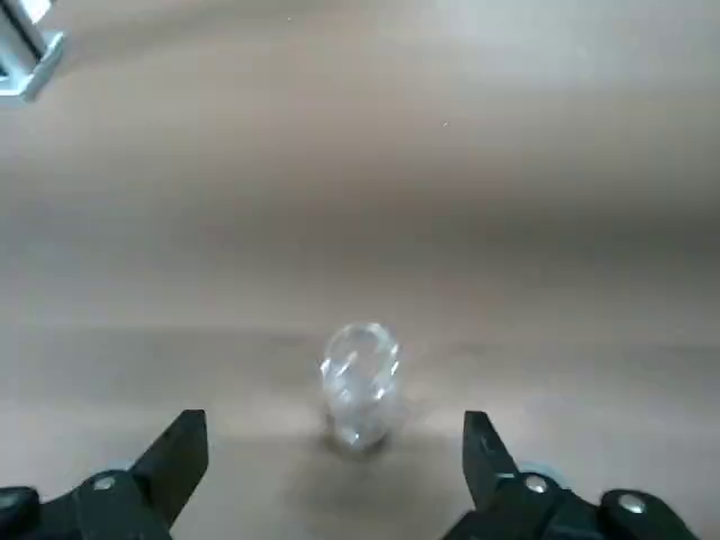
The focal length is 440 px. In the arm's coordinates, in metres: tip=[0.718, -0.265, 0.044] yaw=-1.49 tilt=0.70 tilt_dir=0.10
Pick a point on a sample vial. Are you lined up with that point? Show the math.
Sample vial: pixel (360, 385)
Spot straight below the gripper: (346, 443)
Offset right in the picture: about 0.006 m
Offset up in the picture: about 0.027 m
Picture right, in the arm's axes = (cos(yaw), sin(yaw)) = (cos(-1.49), sin(-1.49)) = (0.081, -0.997)
Picture up, in the arm's axes = (-sin(yaw), cos(yaw)) = (0.997, 0.081)
Move = offset right * picture right + offset up * picture up = 0.006 * (0.081, -0.997) + 0.027 * (0.997, 0.081) = (0.027, -0.004) m
Target = tip + move = (0.718, -0.265) + (0.027, -0.004) = (0.745, -0.269) m
Length of the move = sqrt(0.027^2 + (-0.004)^2) = 0.027 m
Lined up (within 0.02 m)? 0.027 >= 0.02, so no
